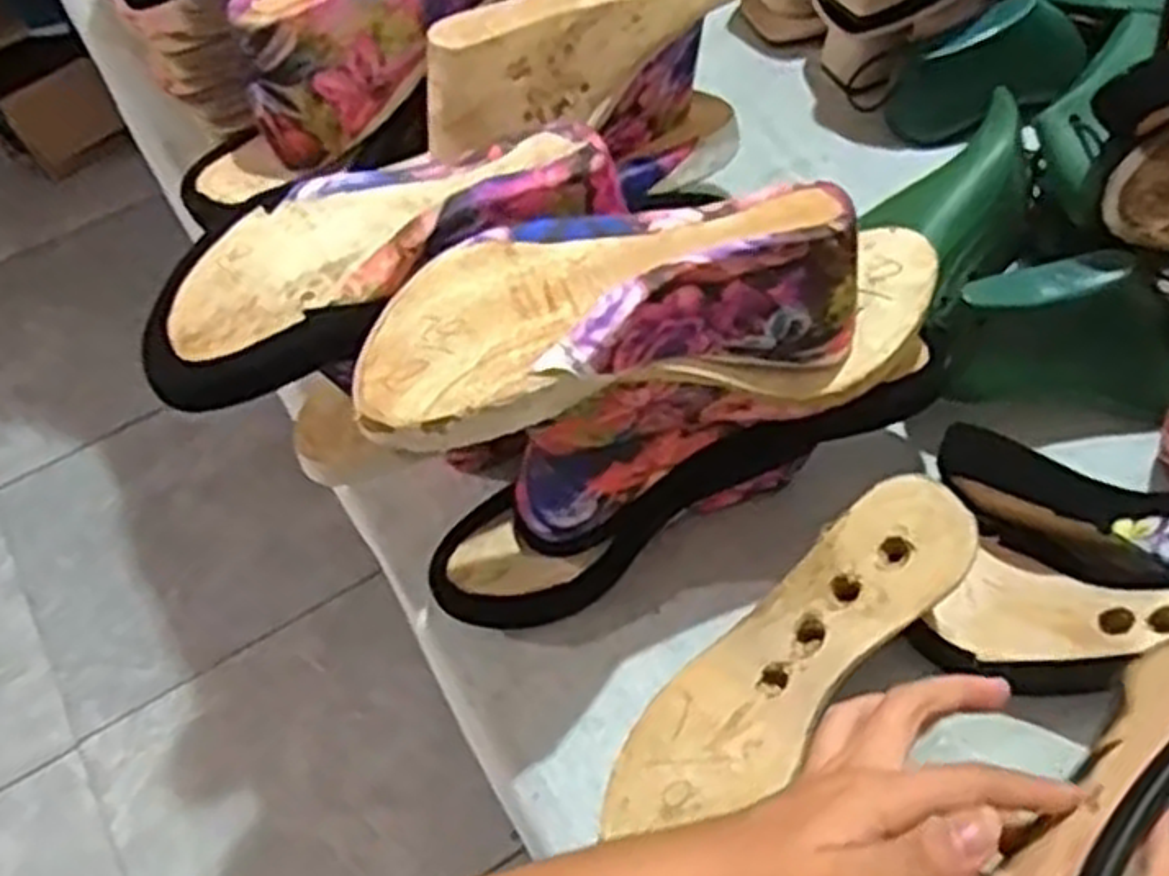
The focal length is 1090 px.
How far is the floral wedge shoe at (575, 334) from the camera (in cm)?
46.8
